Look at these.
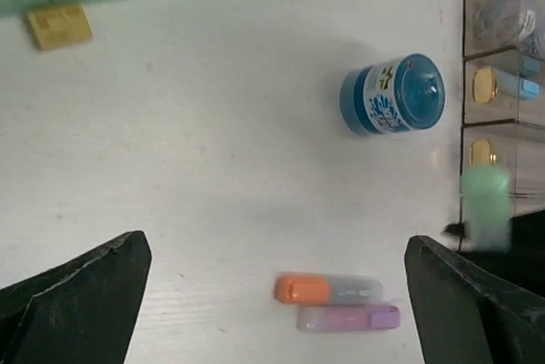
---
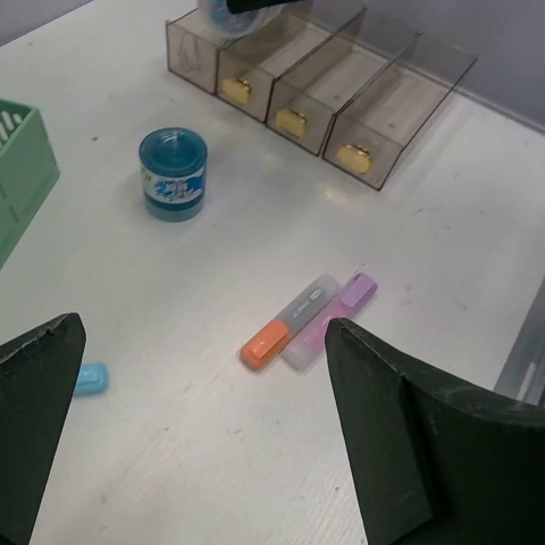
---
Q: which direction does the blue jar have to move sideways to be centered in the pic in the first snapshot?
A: left
